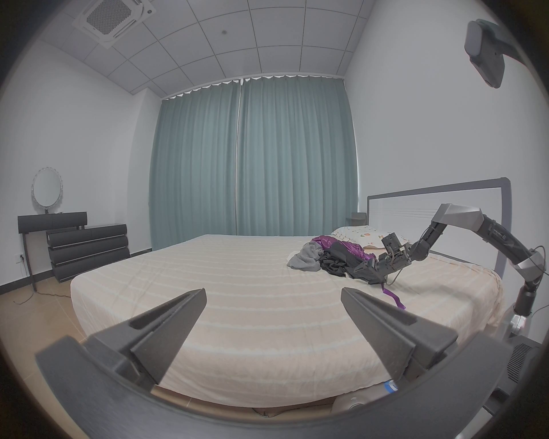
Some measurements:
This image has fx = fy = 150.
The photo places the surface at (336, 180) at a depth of 1.92 m.
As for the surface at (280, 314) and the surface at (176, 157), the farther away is the surface at (176, 157).
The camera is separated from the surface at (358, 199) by 1.88 m.
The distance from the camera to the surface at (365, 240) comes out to 1.00 m.
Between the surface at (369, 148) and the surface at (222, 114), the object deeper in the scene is the surface at (222, 114).
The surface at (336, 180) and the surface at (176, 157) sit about 2.47 m from each other.
